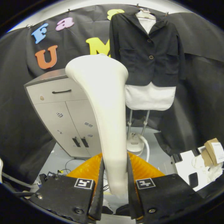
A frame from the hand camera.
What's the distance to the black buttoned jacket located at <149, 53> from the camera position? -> Around 17 inches.
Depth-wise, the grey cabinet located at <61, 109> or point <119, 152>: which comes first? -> The nearer one is point <119, 152>.
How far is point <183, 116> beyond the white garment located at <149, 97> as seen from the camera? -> Something like 14 inches.
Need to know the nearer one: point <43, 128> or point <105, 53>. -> Point <105, 53>, by the look of it.
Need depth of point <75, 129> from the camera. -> 25 inches, roughly.
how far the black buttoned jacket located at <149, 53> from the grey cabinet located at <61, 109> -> roughly 24 inches
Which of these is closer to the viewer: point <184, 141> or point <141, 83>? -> Should be point <141, 83>.
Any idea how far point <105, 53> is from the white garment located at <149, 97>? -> approx 27 inches
